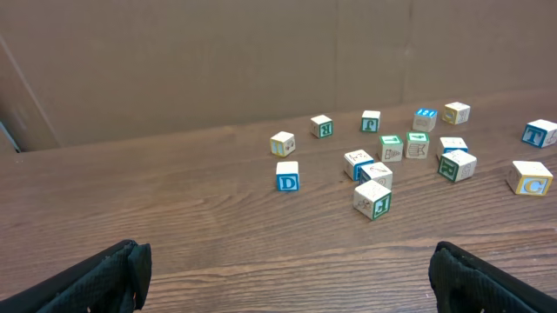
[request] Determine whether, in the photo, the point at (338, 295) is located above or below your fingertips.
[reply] below
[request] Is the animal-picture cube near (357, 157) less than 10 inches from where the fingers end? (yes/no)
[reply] no
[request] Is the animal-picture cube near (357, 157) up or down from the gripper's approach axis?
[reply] down
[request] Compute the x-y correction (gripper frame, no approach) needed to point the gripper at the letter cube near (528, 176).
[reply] right: 11.5 inches, then down: 3.6 inches
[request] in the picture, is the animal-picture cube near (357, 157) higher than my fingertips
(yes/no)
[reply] yes
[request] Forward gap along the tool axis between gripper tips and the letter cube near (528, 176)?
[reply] 8.4 inches
